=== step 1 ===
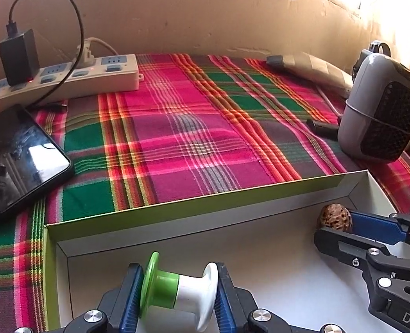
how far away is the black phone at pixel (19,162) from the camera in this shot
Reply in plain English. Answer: From the look of it, the black phone at pixel (19,162) is 15.5 cm from the camera.
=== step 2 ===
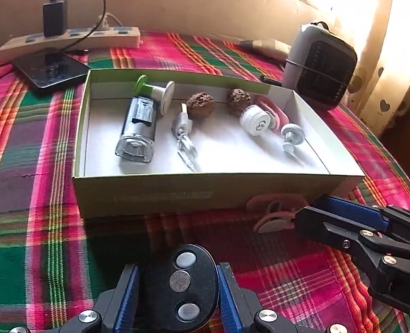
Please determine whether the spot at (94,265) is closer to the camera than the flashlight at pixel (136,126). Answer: yes
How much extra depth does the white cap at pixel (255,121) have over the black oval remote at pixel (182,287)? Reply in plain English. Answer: Behind the black oval remote at pixel (182,287), at a greater camera distance, sits the white cap at pixel (255,121), by 12.4 cm.
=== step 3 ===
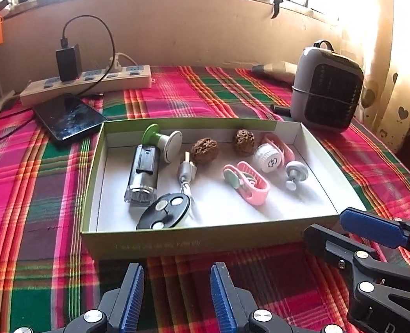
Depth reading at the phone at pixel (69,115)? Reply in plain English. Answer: From where the picture was taken, the phone at pixel (69,115) is about 30.3 cm away.
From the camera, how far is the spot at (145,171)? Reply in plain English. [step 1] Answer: The depth at the spot at (145,171) is 17.9 cm.
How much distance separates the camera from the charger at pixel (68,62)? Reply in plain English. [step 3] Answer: The charger at pixel (68,62) has a depth from the camera of 36.1 cm.
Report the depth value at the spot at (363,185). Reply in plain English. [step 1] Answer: The spot at (363,185) is at a depth of 18.4 cm.
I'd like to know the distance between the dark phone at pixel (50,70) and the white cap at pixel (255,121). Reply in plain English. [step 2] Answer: Between the dark phone at pixel (50,70) and the white cap at pixel (255,121), the distance is 25.4 cm.
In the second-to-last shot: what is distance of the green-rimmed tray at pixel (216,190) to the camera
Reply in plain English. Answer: The green-rimmed tray at pixel (216,190) appears at a camera distance of 14.6 cm.
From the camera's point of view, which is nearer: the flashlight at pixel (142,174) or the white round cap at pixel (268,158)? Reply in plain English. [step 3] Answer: Comparing the flashlight at pixel (142,174) and the white round cap at pixel (268,158), the smaller distance from the camera belongs to the flashlight.
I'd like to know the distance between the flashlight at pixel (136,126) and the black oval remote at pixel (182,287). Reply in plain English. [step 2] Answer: The direct distance between the flashlight at pixel (136,126) and the black oval remote at pixel (182,287) works out to 11.5 cm.
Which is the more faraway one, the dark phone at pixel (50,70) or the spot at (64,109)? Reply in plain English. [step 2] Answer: Of the dark phone at pixel (50,70) and the spot at (64,109), the one sitting further away is the dark phone at pixel (50,70).
